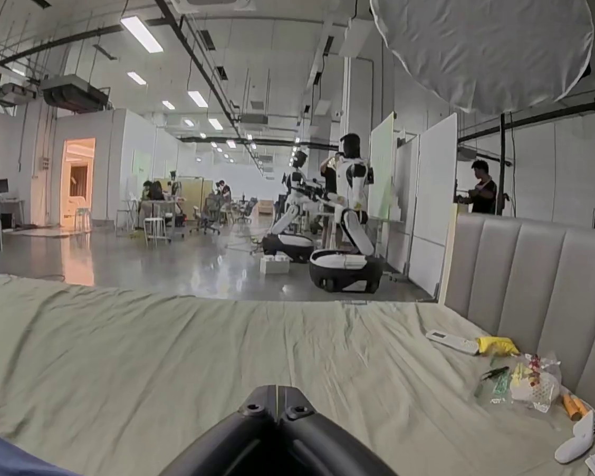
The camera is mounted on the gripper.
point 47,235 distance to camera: 472.6 centimetres
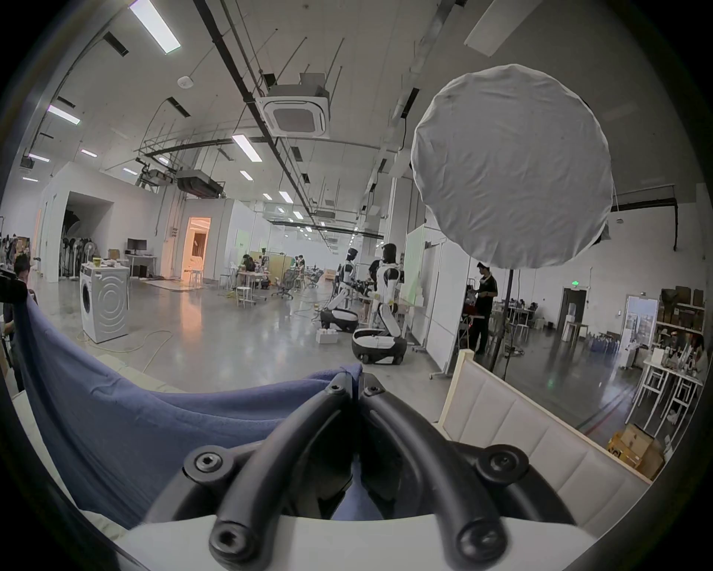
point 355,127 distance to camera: 456.9 centimetres
